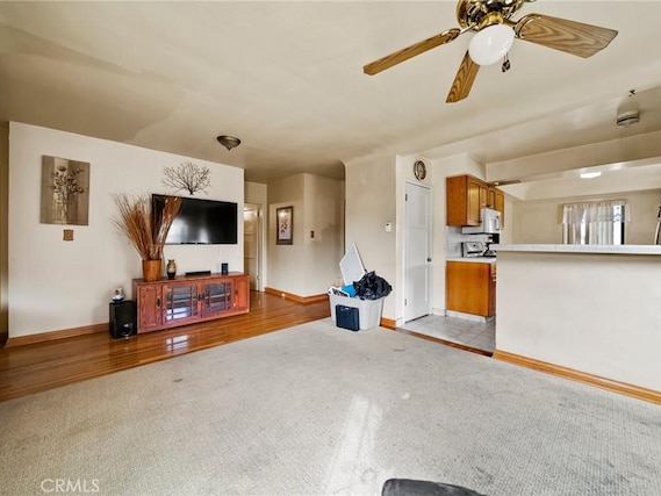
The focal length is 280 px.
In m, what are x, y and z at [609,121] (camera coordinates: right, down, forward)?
(2.88, -1.30, 2.82)

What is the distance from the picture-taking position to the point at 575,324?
7.44 ft

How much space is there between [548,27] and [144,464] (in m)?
2.76

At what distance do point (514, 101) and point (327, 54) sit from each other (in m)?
1.70

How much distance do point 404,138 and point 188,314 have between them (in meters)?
3.47

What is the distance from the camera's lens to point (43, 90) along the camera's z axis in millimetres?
2388

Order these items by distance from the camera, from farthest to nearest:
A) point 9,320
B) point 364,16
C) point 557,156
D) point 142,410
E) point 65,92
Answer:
point 557,156
point 9,320
point 65,92
point 142,410
point 364,16

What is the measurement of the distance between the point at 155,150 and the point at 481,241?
5084 mm

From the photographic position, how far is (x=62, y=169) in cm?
330

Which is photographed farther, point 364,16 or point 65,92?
point 65,92

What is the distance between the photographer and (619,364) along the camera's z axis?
6.79 ft

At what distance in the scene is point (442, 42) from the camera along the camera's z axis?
1316 millimetres

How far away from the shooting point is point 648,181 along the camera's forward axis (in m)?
4.31

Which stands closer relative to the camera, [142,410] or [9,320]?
[142,410]

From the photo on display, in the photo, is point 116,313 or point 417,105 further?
point 116,313

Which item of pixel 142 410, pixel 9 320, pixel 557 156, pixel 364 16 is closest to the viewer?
pixel 364 16

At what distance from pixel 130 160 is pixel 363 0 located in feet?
11.6

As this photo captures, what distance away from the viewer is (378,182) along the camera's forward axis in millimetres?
3940

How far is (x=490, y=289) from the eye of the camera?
3902 millimetres

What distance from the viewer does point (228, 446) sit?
153 centimetres

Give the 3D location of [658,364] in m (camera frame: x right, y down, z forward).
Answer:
(2.33, 0.82, 1.93)

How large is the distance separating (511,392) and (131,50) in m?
3.49

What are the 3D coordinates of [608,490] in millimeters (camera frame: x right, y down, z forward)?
(1240, 1081, 1219)
